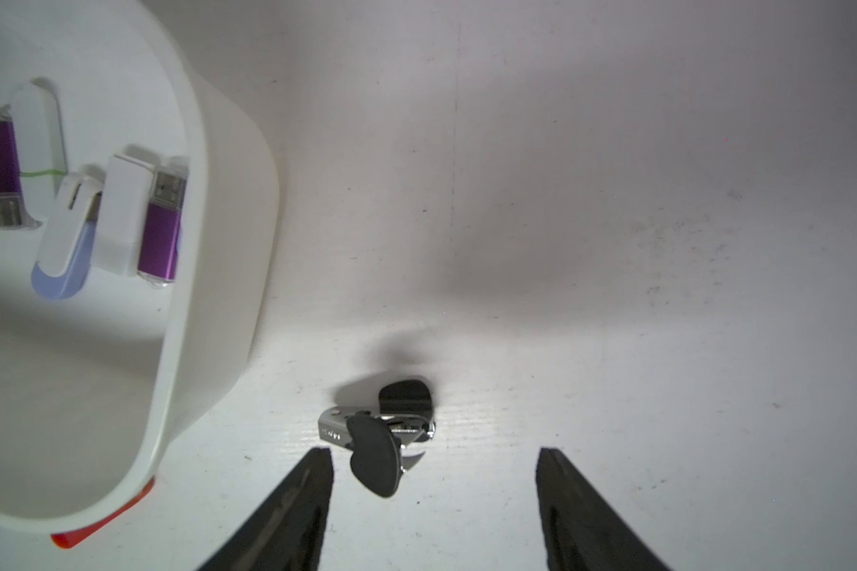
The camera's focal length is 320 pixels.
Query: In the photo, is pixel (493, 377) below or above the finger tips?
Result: above
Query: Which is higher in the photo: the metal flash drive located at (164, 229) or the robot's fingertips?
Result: the metal flash drive located at (164, 229)
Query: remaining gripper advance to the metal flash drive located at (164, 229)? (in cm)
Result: 7.9
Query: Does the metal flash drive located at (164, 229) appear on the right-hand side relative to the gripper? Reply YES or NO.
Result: NO
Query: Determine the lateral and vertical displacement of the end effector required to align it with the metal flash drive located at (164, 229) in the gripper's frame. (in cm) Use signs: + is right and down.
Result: (-12.1, -4.3)
